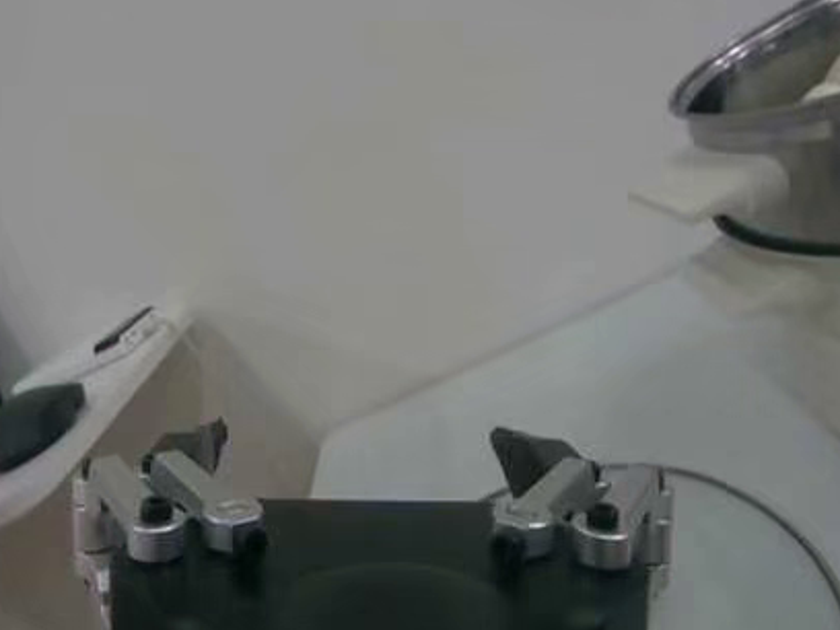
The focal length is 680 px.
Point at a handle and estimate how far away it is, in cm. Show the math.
Pixel: (709, 184)
Edge pixels: (653, 180), (781, 196)
Size in pixels = √((781 - 653)² + (196 - 180)²) = 129 px
Actual size ≈ 6.6 cm
Depth = focal length × actual size / size in pixels = 680 × 6.6 / 129 = 34.8 cm
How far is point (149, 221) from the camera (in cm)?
73.7
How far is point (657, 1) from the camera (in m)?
0.61
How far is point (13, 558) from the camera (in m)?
0.87
